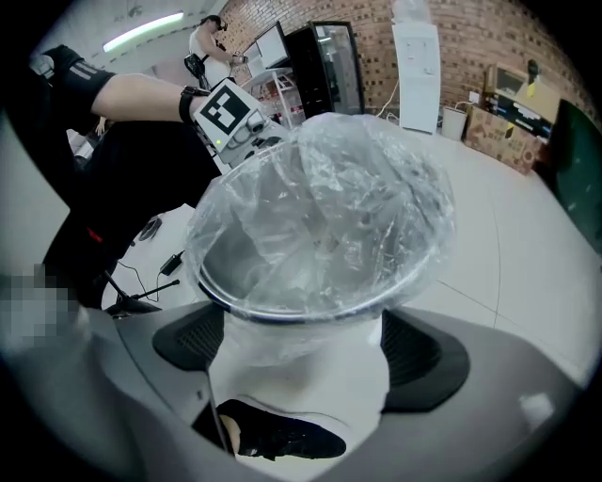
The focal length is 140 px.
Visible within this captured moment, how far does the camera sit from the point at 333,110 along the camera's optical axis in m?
1.14

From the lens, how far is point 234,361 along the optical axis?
277 millimetres

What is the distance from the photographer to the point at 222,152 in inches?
7.62

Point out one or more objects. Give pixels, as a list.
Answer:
- black shoe (281,439)
- bag (320,198)
- wall (362,28)

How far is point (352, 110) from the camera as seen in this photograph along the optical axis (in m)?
1.16

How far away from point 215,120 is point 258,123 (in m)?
0.06

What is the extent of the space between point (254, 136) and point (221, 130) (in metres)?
0.06

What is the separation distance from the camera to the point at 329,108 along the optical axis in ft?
3.77

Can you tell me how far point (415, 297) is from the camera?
26.1cm

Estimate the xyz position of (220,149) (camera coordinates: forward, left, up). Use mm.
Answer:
(169, 115, 125)

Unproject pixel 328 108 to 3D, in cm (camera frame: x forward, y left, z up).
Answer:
(115.6, -28.7, 131.3)

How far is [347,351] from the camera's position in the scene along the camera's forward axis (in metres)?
0.24

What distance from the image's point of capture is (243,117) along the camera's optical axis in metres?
0.16

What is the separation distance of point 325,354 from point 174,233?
3.529 ft

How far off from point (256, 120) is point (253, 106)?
0.80 inches
